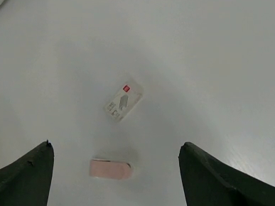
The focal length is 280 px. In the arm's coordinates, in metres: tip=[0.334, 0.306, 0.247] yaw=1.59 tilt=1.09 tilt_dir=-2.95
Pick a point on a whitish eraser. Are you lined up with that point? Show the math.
Whitish eraser: pixel (124, 101)
Where the gripper would land, going straight down: (174, 158)
Gap right in the picture ≈ -0.068 m
Gap up in the picture ≈ 0.083 m
Picture right, in the arm's axes = (cos(yaw), sin(yaw)) = (cos(1.59), sin(1.59)) = (-0.019, 1.000)
Picture up, in the arm's axes = (-sin(yaw), cos(yaw)) = (-1.000, -0.019)
Move = gap right × picture right + gap up × picture up = -0.068 × (-0.019, 1.000) + 0.083 × (-1.000, -0.019) = (-0.082, -0.070) m
Target = tip + move = (0.334, 0.306) + (-0.082, -0.070) = (0.252, 0.236) m
Length of the move = √((-0.082)² + (-0.070)²) = 0.108 m
Lined up (within 0.02 m)? 0.108 ≥ 0.02, so no
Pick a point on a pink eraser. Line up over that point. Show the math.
Pink eraser: pixel (112, 168)
Where the gripper would land, going straight down: (174, 158)
Gap right in the picture ≈ -0.081 m
Gap up in the picture ≈ -0.013 m
Picture right, in the arm's axes = (cos(yaw), sin(yaw)) = (cos(1.59), sin(1.59)) = (-0.019, 1.000)
Picture up, in the arm's axes = (-sin(yaw), cos(yaw)) = (-1.000, -0.019)
Move = gap right × picture right + gap up × picture up = -0.081 × (-0.019, 1.000) + (-0.013) × (-1.000, -0.019) = (0.015, -0.081) m
Target = tip + move = (0.334, 0.306) + (0.015, -0.081) = (0.349, 0.225) m
Length of the move = √(0.015² + (-0.081)²) = 0.082 m
Lined up to begin with (within 0.02 m)? 0.082 ≥ 0.02, so no
